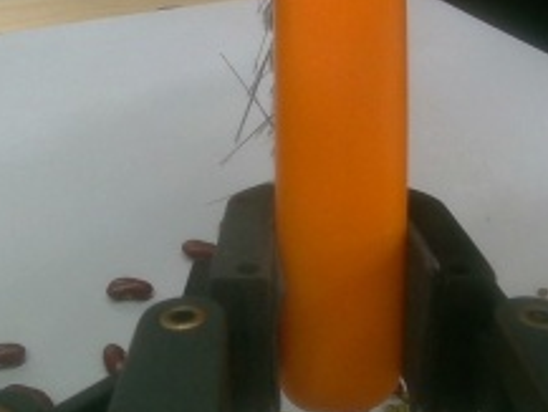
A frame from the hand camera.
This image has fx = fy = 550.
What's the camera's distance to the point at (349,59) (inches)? About 3.2 inches from the camera.
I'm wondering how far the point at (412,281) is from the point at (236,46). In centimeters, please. Approximately 32.2 centimeters.
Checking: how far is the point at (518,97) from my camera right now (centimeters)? The point at (518,97) sits about 40.5 centimeters away.
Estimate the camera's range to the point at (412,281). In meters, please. Estimated at 0.086 meters.
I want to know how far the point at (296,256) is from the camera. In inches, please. Roughly 3.4 inches from the viewpoint.
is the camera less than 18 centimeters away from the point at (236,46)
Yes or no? No
